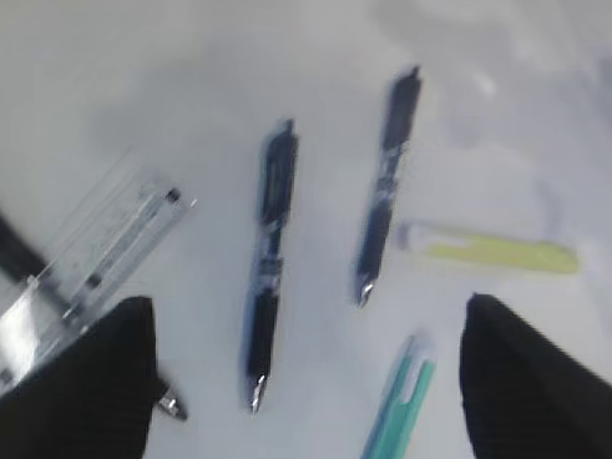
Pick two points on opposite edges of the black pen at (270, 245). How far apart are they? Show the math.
True size ≈ 14.3 cm
Opposite edges: (251, 409), (284, 129)
Size in pixels = √((284 - 251)² + (409 - 129)²) = 282 px
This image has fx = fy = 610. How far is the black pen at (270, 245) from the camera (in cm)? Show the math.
Depth = focal length × true size / size in pixels = 610 × 14.3 / 282 = 30.9 cm
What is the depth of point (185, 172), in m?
0.314
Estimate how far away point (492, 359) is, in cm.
10.2
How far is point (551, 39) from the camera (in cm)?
43.4
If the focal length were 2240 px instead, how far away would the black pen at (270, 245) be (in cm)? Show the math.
Depth = focal length × true size / size in pixels = 2240 × 14.3 / 282 = 113.6 cm
